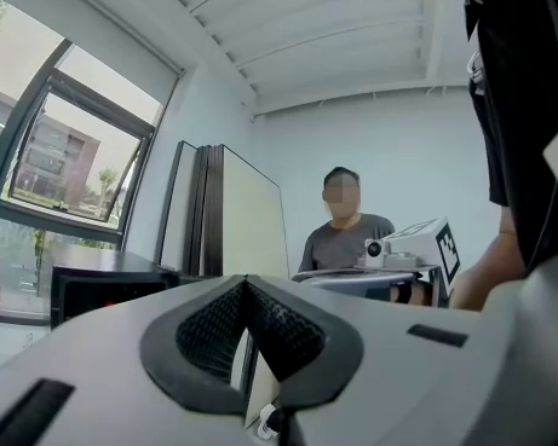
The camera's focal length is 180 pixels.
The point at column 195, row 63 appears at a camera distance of 1.10 m.
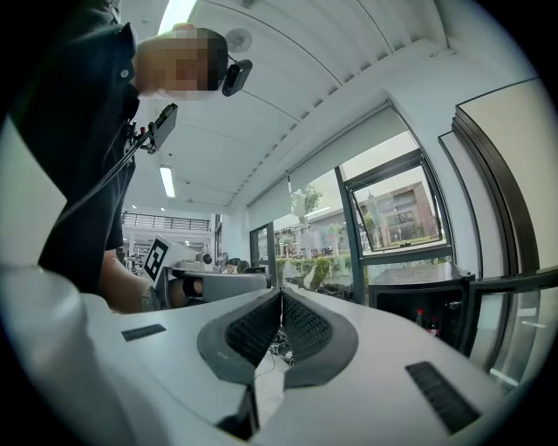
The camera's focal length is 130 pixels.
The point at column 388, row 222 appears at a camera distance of 1.13 m.
